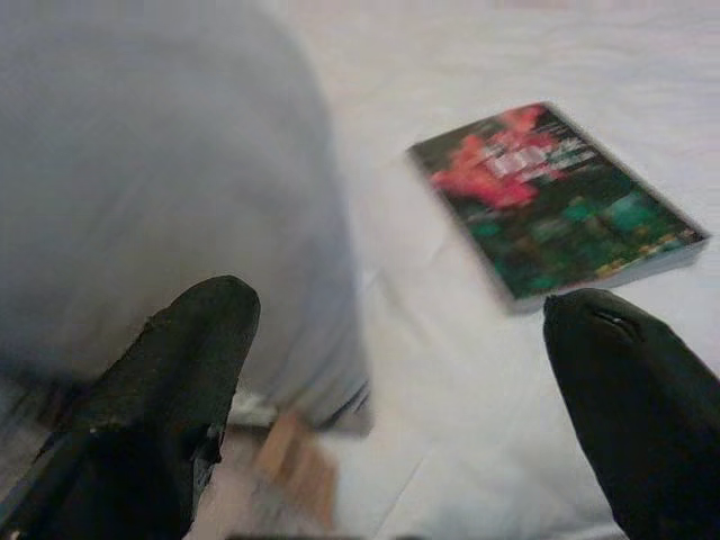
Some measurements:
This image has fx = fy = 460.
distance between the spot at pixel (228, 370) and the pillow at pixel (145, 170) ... 5.9 inches
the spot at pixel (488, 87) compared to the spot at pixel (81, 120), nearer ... the spot at pixel (81, 120)
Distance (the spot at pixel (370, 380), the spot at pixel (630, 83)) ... 17.2 inches
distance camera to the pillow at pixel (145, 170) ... 7.8 inches
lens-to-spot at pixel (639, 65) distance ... 20.0 inches
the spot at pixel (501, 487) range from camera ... 11.4 inches
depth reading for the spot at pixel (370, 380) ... 12.1 inches
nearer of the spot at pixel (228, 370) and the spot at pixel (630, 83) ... the spot at pixel (228, 370)
